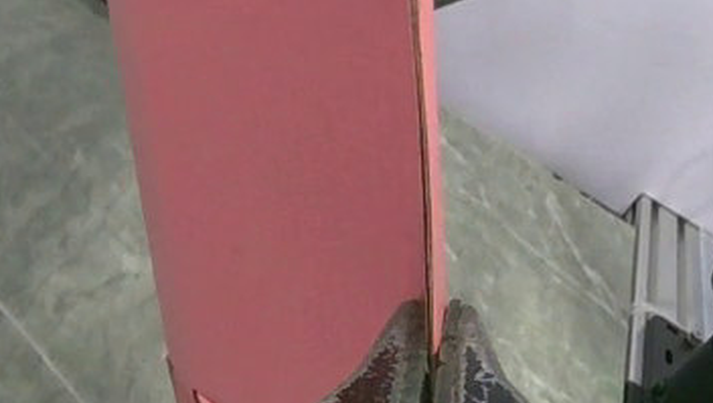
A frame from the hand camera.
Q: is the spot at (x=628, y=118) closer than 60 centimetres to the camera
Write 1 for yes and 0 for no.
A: 0
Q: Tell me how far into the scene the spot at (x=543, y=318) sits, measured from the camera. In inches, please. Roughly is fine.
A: 23 inches
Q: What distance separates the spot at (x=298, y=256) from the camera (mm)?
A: 168 millimetres
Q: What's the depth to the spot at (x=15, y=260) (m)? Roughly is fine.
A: 0.43 metres
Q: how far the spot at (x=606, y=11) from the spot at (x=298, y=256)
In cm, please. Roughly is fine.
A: 62 centimetres
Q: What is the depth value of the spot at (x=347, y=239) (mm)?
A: 155 millimetres
